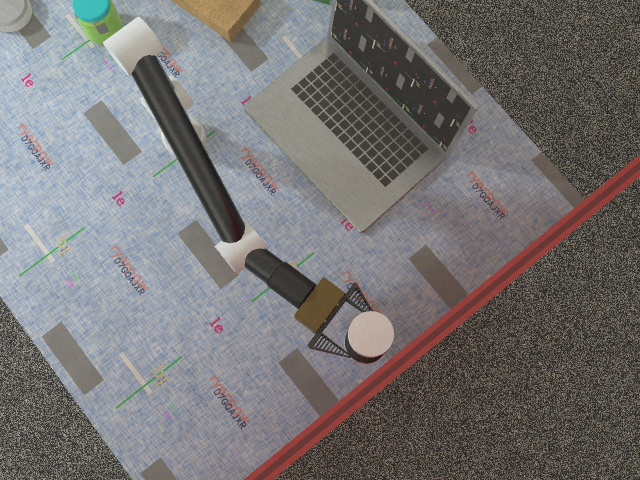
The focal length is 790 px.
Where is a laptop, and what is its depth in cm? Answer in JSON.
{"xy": [364, 113], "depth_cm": 150.5}
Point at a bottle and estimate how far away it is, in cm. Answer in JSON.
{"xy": [369, 337], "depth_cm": 119.0}
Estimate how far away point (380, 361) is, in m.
1.416
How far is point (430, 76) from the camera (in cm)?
133.6
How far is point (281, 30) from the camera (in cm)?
155.5
